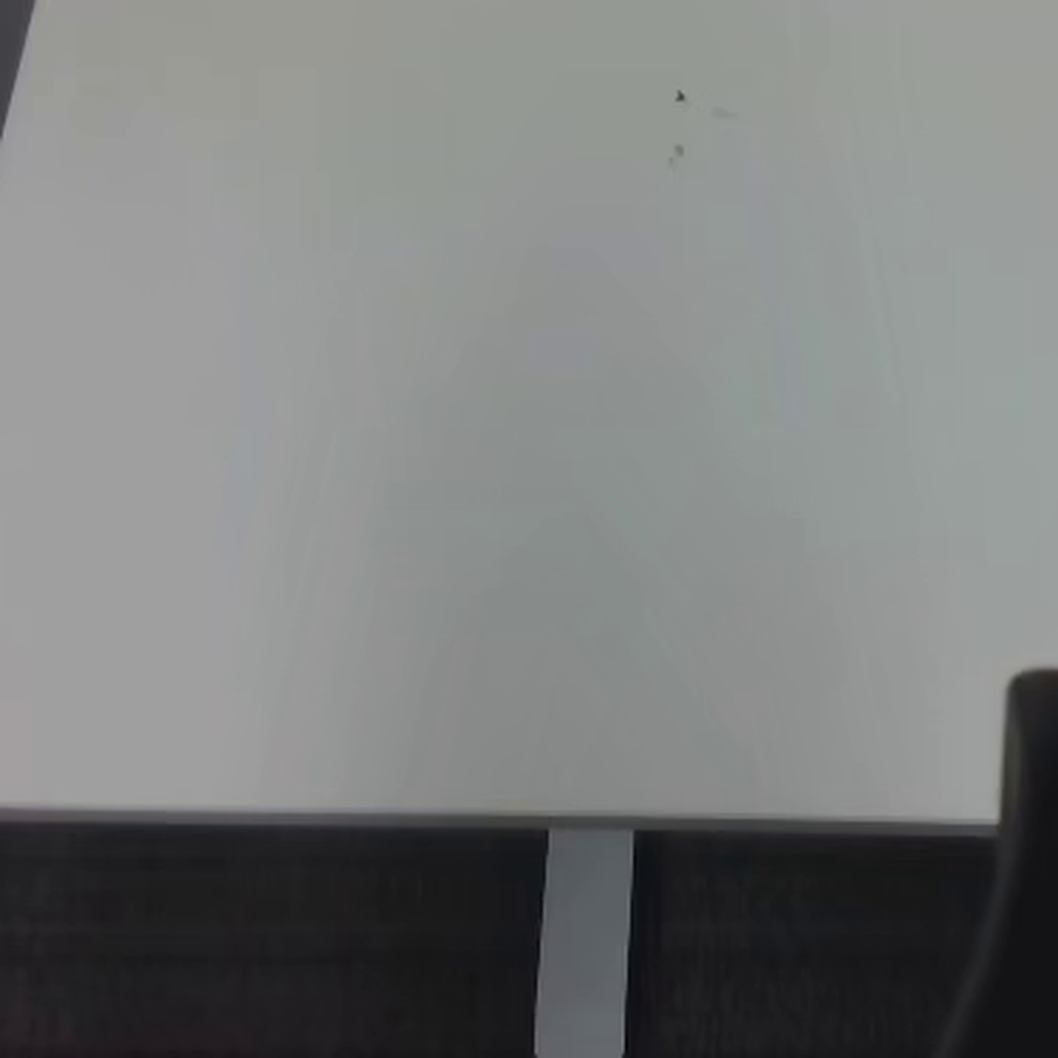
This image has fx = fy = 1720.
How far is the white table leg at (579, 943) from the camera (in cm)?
120.6
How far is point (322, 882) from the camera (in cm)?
124.5
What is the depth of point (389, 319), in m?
0.54
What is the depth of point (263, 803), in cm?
47.1
